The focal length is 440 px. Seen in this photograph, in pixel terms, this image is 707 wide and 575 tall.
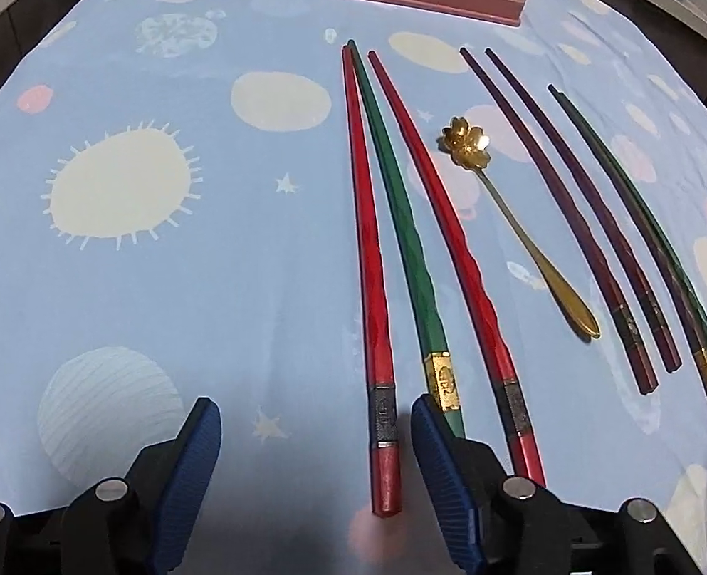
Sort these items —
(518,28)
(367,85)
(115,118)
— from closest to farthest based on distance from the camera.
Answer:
(115,118), (367,85), (518,28)

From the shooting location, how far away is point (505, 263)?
0.560ft

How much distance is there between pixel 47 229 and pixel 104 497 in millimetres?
117

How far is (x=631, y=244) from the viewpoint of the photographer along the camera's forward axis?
198 mm

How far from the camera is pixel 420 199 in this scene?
0.589ft

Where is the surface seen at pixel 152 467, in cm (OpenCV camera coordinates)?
(-4.3, 3.9, 8.2)

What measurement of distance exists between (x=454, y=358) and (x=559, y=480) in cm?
5.8

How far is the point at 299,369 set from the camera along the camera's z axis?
133mm

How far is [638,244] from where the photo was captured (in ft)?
0.66

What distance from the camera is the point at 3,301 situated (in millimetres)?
120

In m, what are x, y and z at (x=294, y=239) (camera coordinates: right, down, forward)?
(-0.021, -0.018, 0.157)

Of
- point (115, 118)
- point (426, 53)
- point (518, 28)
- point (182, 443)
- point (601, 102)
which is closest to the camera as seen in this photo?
point (182, 443)

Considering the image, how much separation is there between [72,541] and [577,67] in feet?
1.37

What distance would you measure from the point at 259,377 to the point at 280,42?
198mm

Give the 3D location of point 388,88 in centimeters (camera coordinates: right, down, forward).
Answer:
(2.0, -10.5, 21.6)

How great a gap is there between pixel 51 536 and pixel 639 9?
1123 mm

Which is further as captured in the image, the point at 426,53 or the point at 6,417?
the point at 426,53

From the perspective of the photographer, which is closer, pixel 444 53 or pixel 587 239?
pixel 587 239

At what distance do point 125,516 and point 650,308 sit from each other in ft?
0.71

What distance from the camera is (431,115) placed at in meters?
0.21

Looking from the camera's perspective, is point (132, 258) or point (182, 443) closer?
point (182, 443)

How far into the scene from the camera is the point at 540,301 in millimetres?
165

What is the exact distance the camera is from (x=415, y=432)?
0.12 meters
